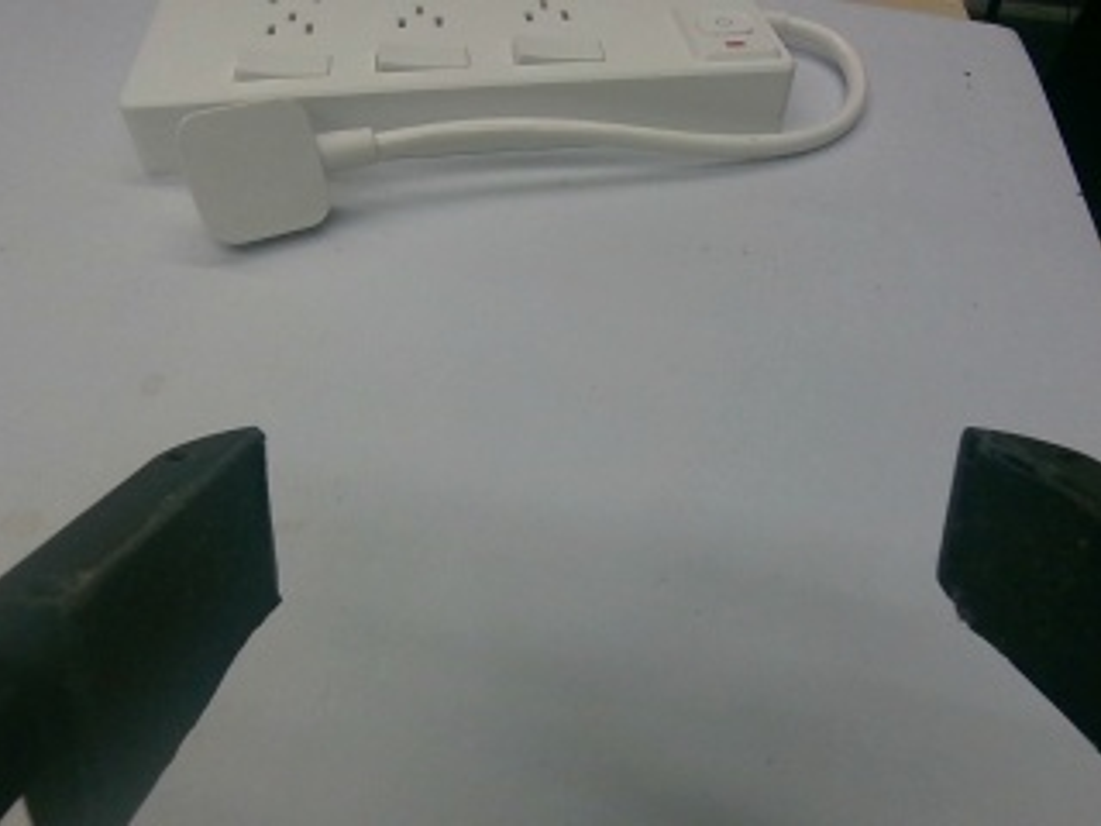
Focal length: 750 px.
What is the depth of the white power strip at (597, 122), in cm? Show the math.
True size ≈ 23.7 cm
Edges: (129, 122), (854, 122)
Size in the image = 854 - 129 = 725 px
Depth = focal length * true size / size in the image = 750 * 23.7 / 725 = 24.5 cm
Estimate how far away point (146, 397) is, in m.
0.183
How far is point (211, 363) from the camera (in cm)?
19.1
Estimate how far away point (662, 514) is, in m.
0.165
